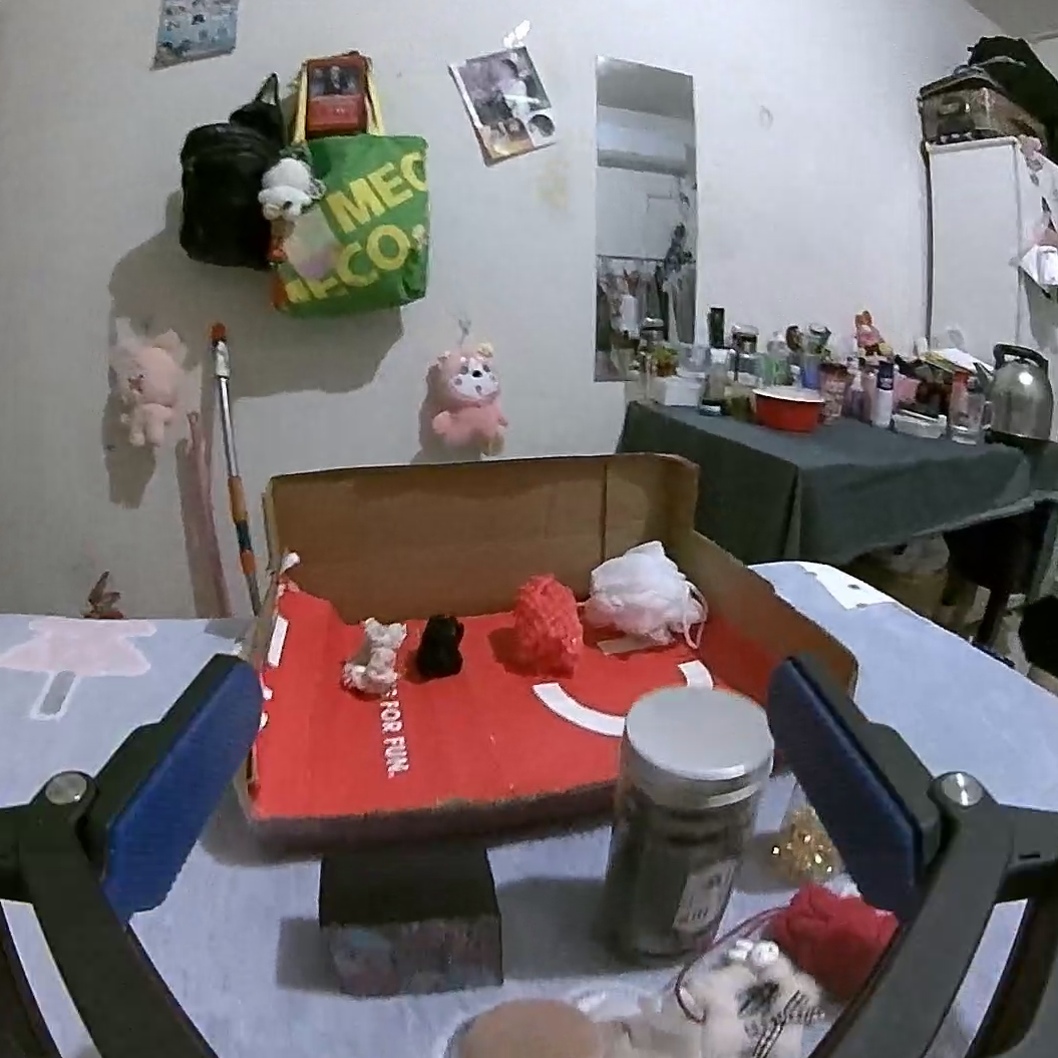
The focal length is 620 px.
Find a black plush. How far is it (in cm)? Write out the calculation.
Position in the image: (438, 647)
Edges: (438, 679), (440, 616)
Size in pixels = sqrt((440 - 438)^2 + (679 - 616)^2) = 63 px
Physical size: about 4.7 cm
Depth = focal length * physical size / size in pixels = 620 * 4.7 / 63 = 46.3 cm
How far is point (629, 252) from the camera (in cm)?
146.8
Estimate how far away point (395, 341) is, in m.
1.38
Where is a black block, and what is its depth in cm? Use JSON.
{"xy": [411, 914], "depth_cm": 18.1}
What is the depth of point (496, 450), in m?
1.47
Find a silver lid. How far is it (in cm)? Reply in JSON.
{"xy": [698, 736], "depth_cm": 19.6}
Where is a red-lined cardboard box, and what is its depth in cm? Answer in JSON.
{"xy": [469, 749], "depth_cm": 35.5}
